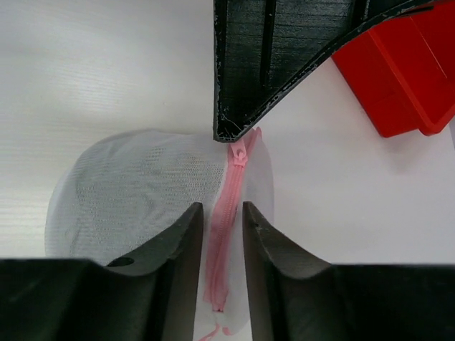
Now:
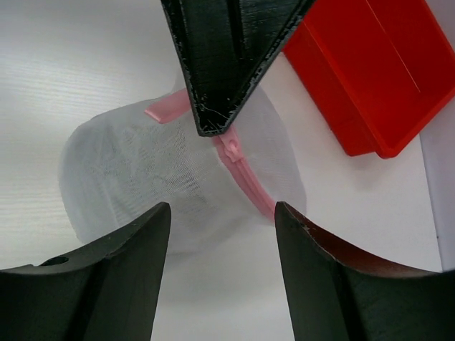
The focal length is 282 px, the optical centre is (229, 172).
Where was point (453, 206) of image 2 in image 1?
out of view
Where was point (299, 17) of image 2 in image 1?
moved
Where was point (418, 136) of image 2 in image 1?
[446, 122]
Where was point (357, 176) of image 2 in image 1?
[391, 159]
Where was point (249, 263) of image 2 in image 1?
hidden
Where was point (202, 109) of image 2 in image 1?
moved
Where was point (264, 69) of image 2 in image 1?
moved
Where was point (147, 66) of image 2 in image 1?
[180, 33]
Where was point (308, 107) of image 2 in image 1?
[340, 86]
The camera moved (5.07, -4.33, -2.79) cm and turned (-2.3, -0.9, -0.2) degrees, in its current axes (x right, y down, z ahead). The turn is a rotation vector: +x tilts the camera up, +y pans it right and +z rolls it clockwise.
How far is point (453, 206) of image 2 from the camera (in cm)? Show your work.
In image 1: out of view, so can't triangulate
Depth ~ 51.0 cm
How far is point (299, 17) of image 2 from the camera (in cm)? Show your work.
In image 1: it moved, so can't triangulate
Depth ~ 9.7 cm
